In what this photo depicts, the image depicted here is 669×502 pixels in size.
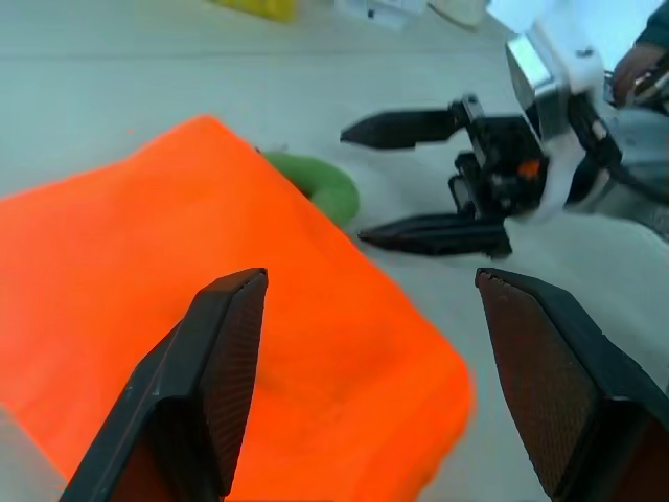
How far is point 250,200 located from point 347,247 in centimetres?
5.2

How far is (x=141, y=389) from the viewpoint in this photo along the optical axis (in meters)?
0.061

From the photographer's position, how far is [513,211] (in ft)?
0.767

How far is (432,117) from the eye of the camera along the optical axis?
0.259 meters

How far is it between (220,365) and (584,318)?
0.063 metres

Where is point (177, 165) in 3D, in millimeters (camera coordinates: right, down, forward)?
(-76, -42, 200)

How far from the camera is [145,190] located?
18.5 centimetres

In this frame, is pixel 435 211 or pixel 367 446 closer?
pixel 367 446

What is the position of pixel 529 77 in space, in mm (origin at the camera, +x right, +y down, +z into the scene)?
(88, -79, 185)

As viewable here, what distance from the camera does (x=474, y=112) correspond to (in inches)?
9.28

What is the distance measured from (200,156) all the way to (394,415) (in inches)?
6.00

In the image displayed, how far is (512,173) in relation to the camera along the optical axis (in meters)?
0.223

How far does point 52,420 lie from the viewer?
131 millimetres

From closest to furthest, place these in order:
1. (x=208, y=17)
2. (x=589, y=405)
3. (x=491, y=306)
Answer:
(x=589, y=405) → (x=491, y=306) → (x=208, y=17)

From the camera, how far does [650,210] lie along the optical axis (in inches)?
9.88

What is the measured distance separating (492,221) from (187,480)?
20.5cm

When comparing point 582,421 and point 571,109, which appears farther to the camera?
point 571,109
